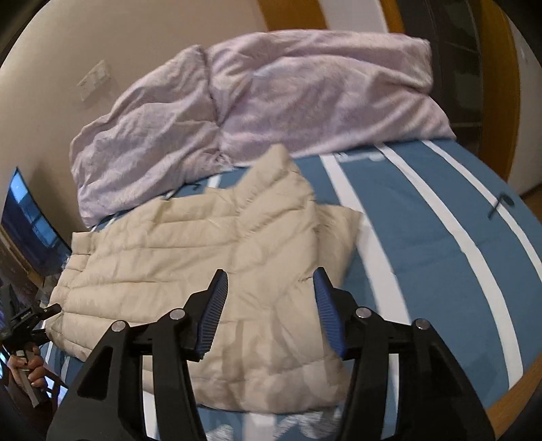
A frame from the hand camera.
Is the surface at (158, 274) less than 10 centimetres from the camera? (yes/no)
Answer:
No.
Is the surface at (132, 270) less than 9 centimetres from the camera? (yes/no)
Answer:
No.
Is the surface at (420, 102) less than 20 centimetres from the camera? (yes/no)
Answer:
No.
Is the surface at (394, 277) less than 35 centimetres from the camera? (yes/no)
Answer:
Yes.
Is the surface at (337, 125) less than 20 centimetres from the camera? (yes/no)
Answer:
No.
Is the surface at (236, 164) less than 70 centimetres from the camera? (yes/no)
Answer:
Yes.
